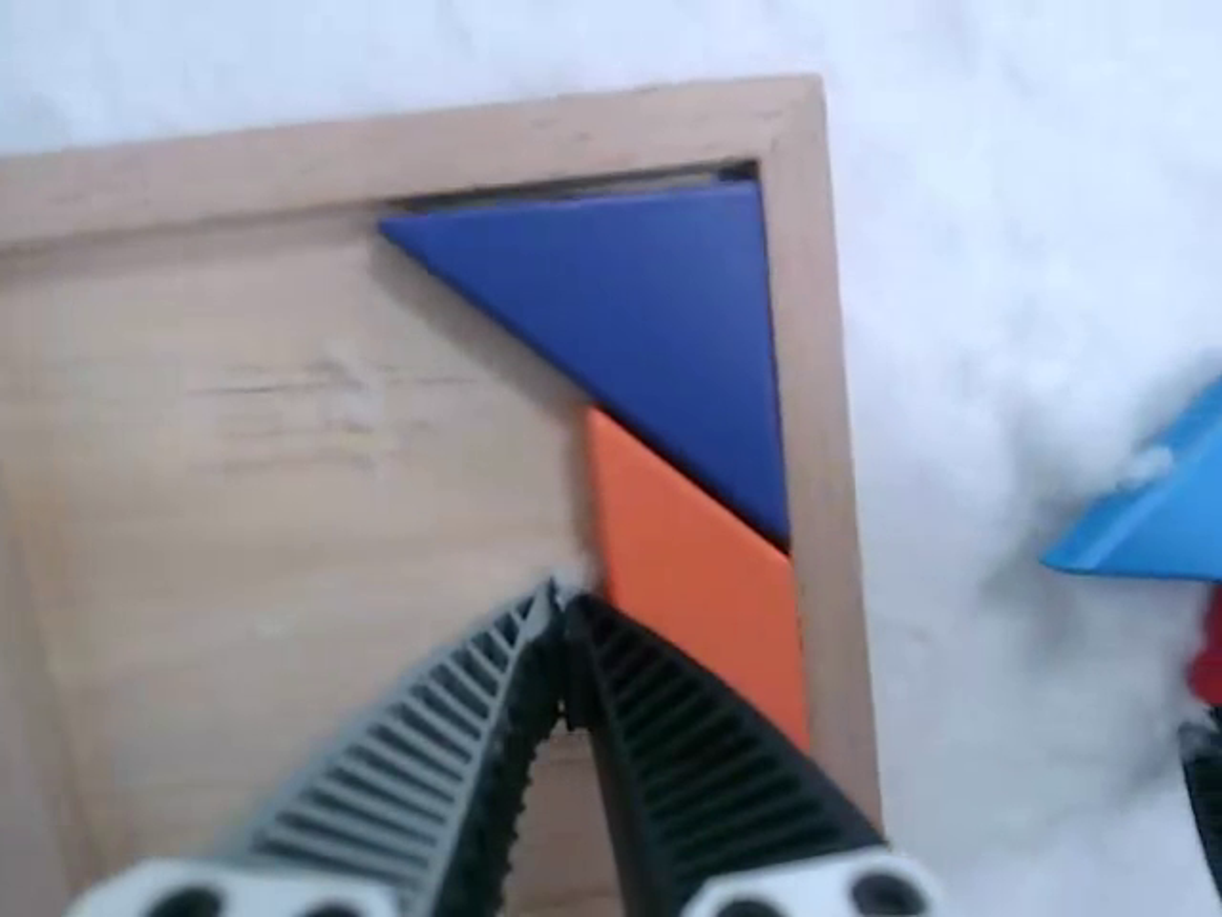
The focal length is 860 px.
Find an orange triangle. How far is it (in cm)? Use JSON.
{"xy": [690, 572], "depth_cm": 11.4}
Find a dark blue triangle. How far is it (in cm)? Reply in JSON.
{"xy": [638, 291], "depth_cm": 10.9}
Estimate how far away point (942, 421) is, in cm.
12.3
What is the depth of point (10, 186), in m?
0.099
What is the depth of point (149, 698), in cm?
11.5
